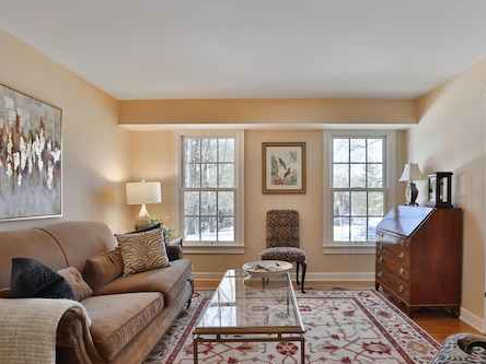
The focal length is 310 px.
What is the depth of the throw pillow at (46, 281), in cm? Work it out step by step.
Endpoints: (9, 290), (74, 292)
True size: about 35.8 cm
Size in pixels = sqrt((74 - 9)^2 + (292 - 290)^2) = 65 px
Depth = focal length * true size / size in pixels = 310 * 35.8 / 65 = 170.7 cm
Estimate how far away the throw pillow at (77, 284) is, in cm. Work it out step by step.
Endpoints: (65, 268), (86, 298)
True size: about 27.1 cm
Size in pixels = sqrt((86 - 65)^2 + (298 - 268)^2) = 37 px
Depth = focal length * true size / size in pixels = 310 * 27.1 / 37 = 227.1 cm
